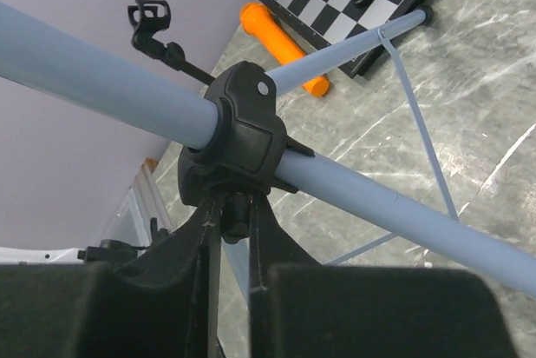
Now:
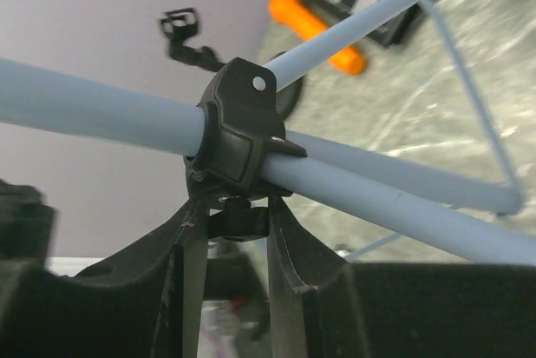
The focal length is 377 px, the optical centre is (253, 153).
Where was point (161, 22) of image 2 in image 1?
[130, 9]
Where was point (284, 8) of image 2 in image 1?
[255, 19]
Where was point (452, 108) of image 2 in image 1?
[406, 142]
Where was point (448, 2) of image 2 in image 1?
[413, 45]
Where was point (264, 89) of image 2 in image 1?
moved
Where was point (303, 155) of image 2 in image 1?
moved
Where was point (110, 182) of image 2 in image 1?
[40, 167]
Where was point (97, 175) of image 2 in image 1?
[27, 158]
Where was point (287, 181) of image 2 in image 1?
moved
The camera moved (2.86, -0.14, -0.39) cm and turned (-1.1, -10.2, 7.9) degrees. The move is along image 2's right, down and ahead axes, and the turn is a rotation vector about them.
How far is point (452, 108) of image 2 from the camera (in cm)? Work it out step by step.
In image 1: (406, 142)
Lens distortion: small
With the camera's turn undone = (406, 142) rotated by (1.1, 10.2, -7.9) degrees = (487, 105)
Disparity in x = 487 − 452 = 35 px
Pixels from centre = 487 − 253 = 234 px
Depth = (focal length × move right − pixels from centre × move ahead) ÷ disparity = (377 × 2.86 − 234 × (-0.39)) ÷ 35 = (1078.22 − (-91.26)) ÷ 35 = 1169.48 ÷ 35 = 33.4 cm
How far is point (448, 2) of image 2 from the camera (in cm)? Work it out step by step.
In image 1: (413, 45)
Lens distortion: small
With the camera's turn undone = (413, 45) rotated by (1.1, 10.2, -7.9) degrees = (481, -2)
Disparity in x = 481 − 448 = 33 px
Pixels from centre = 481 − 253 = 228 px
Depth = (focal length × move right − pixels from centre × move ahead) ÷ disparity = (377 × 2.86 − 228 × (-0.39)) ÷ 33 = (1078.22 − (-88.92)) ÷ 33 = 1167.14 ÷ 33 = 35.4 cm
